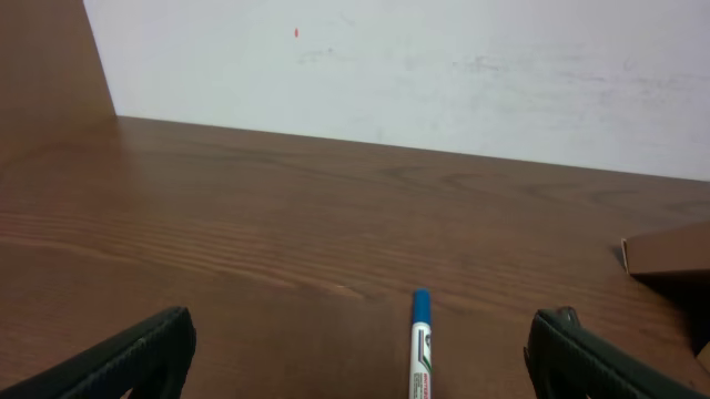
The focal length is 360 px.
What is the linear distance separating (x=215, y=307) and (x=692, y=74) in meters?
0.673

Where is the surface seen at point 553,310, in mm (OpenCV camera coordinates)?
(175, 99, 322)

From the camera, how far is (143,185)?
1.575 feet

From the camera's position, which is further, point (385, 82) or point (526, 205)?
point (385, 82)

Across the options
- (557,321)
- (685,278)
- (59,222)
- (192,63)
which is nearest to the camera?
(557,321)

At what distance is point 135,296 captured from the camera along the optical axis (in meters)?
0.314

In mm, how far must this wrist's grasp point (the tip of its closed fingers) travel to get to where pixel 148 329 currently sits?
49

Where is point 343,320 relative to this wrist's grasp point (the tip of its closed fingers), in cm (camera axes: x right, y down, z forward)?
(-1.2, 6.7, 20.7)

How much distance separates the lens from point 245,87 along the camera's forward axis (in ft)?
2.073

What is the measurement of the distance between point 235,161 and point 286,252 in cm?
24.2

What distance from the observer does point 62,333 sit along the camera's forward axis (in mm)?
279

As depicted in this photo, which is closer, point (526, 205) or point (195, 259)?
point (195, 259)

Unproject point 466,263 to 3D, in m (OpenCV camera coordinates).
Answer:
(0.112, 0.065, 0.373)

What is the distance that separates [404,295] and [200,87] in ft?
1.787

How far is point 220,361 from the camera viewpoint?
0.264 metres

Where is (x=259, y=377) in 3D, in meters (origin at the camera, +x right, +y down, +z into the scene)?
(-0.071, 0.126, 0.256)

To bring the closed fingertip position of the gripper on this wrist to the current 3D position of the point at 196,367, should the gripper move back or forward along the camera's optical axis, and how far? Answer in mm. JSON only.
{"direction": "forward", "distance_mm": 165}

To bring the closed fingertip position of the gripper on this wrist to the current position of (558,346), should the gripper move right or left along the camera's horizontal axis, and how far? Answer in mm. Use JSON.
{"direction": "right", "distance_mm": 46}

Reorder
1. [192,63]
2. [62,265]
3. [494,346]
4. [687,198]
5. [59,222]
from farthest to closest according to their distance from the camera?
[192,63], [687,198], [59,222], [62,265], [494,346]

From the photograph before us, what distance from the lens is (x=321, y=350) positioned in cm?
27.6

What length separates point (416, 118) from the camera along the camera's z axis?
0.599 meters

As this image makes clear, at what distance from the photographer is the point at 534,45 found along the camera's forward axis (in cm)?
51.3

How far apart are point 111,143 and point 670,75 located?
85.9 centimetres

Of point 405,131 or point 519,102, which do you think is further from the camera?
point 405,131

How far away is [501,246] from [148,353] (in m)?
0.383

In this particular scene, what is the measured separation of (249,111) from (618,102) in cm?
59.9

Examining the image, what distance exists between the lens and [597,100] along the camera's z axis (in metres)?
0.534
